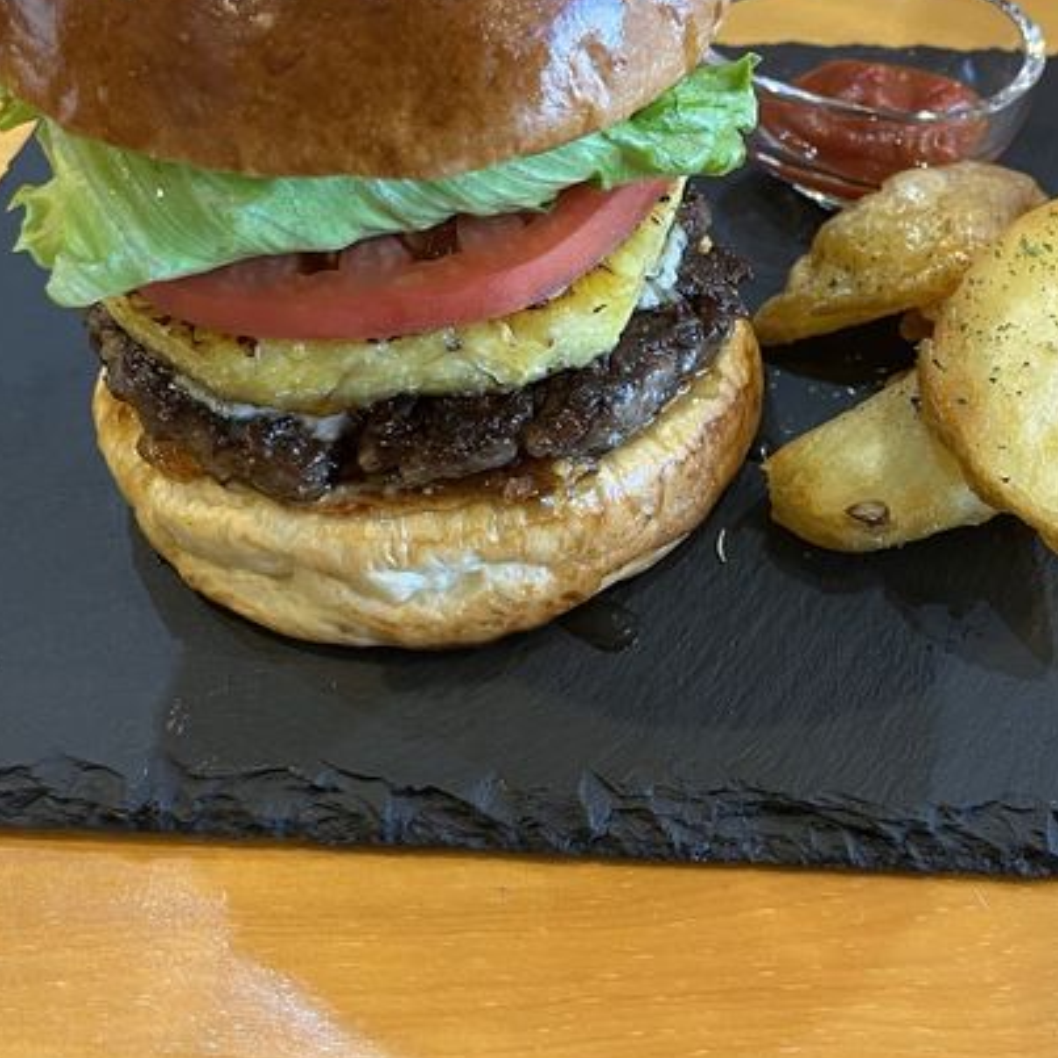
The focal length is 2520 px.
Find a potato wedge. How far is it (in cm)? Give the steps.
Pixel: (1035, 376)
Edges: (1030, 213), (1056, 552)
Size in pixels = sqrt((1056 - 1030)^2 + (552 - 213)^2) = 340 px
True size ≈ 5.7 cm
Depth = focal length * true size / size in pixels = 2520 * 5.7 / 340 = 42.2 cm
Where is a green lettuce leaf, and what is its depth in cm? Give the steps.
Pixel: (269, 216)
Edges: (22, 232), (752, 127)
Size in pixels = sqrt((752 - 22)^2 + (232 - 127)^2) = 738 px
True size ≈ 11.6 cm
Depth = focal length * true size / size in pixels = 2520 * 11.6 / 738 = 39.6 cm
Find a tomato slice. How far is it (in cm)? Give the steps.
Pixel: (408, 276)
Edges: (156, 308), (665, 192)
Size in pixels = sqrt((665 - 156)^2 + (308 - 192)^2) = 522 px
True size ≈ 8.4 cm
Depth = focal length * true size / size in pixels = 2520 * 8.4 / 522 = 40.6 cm
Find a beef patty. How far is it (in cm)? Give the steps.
Pixel: (444, 418)
Edges: (145, 455), (712, 355)
Size in pixels = sqrt((712 - 145)^2 + (455 - 355)^2) = 576 px
True size ≈ 9.7 cm
Depth = focal length * true size / size in pixels = 2520 * 9.7 / 576 = 42.4 cm
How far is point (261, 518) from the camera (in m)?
0.423
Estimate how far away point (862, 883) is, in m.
0.404
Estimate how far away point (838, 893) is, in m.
0.403
